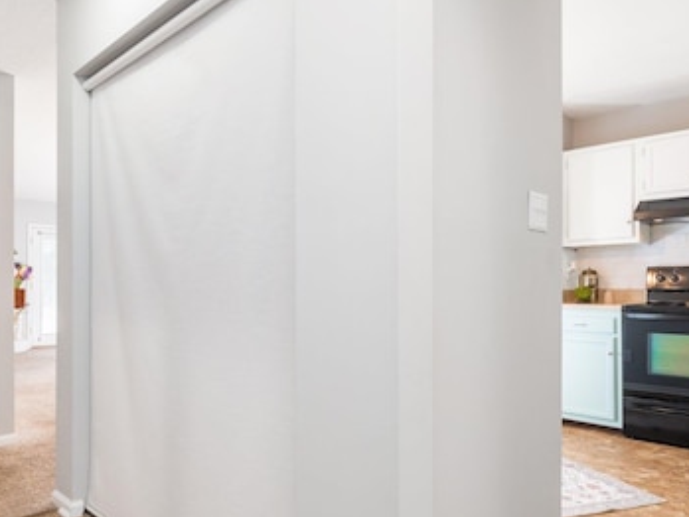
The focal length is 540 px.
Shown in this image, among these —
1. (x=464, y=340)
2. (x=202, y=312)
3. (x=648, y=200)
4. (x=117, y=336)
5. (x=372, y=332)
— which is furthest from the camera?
(x=648, y=200)

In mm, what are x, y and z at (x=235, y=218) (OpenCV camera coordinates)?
(-355, -124, 1706)

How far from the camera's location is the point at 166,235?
199 cm

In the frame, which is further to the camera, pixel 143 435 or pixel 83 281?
pixel 83 281

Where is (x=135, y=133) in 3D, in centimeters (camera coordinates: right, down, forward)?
(-87, -51, 219)

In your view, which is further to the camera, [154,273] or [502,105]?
[154,273]

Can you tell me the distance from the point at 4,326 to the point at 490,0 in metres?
3.59

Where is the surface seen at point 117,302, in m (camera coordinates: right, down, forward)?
(-1.00, 0.20, 2.27)

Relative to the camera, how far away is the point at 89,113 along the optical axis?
253 cm

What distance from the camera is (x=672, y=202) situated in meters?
4.10

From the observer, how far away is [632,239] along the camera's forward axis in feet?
14.2

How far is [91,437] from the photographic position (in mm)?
2400

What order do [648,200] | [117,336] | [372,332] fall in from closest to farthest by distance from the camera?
[372,332] → [117,336] → [648,200]

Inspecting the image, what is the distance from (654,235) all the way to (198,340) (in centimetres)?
394

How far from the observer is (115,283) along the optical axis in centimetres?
229

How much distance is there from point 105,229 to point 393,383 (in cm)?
176

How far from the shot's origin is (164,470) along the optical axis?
77.0 inches

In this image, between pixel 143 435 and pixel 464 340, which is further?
pixel 143 435

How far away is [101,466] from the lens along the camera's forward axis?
7.58ft

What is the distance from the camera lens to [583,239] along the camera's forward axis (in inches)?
179

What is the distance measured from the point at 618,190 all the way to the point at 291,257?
146 inches

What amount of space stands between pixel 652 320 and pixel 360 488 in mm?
3416

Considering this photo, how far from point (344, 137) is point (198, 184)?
798mm
